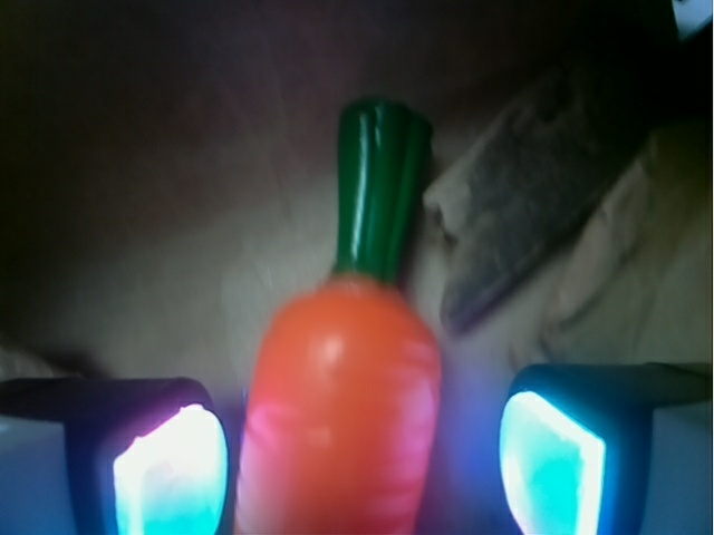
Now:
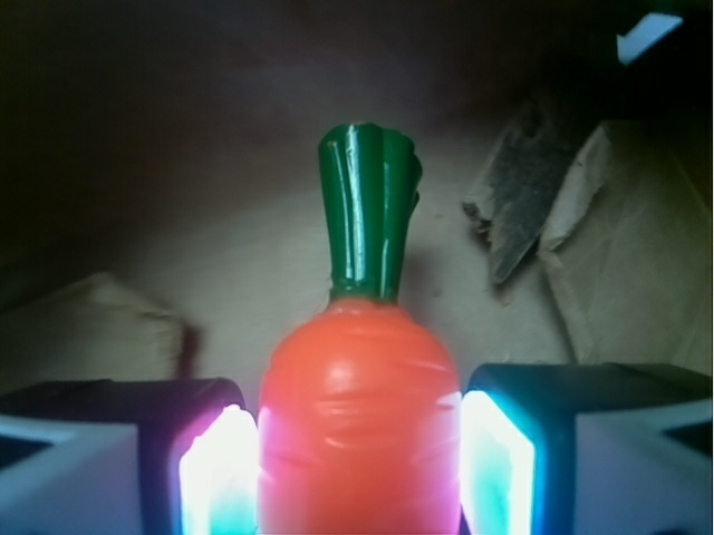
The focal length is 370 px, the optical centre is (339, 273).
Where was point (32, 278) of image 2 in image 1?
out of view
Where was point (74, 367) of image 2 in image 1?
out of view
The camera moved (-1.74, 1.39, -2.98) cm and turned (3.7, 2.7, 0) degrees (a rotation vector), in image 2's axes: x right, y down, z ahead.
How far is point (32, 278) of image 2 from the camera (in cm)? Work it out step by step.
In image 1: out of view, so can't triangulate
Depth ≈ 11.0 cm
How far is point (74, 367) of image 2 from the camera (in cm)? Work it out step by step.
In image 1: out of view, so can't triangulate
Depth ≈ 10.6 cm
